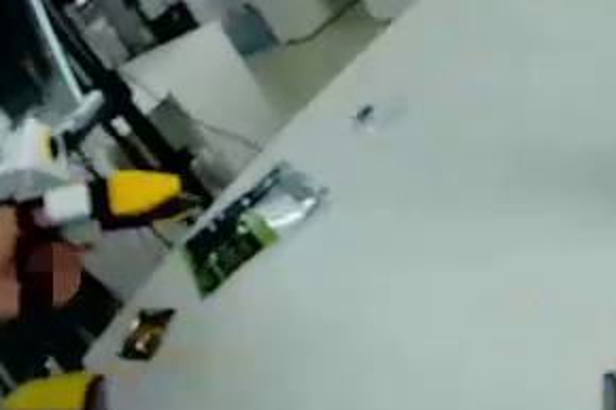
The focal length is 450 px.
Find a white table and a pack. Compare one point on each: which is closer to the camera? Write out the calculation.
White table: at (485, 272), depth: about 26.5 cm
Pack: at (241, 226), depth: about 44.1 cm
Depths: 26.5 < 44.1
Answer: white table
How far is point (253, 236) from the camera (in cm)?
41.5
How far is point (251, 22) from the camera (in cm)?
387.6
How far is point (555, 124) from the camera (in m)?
0.336
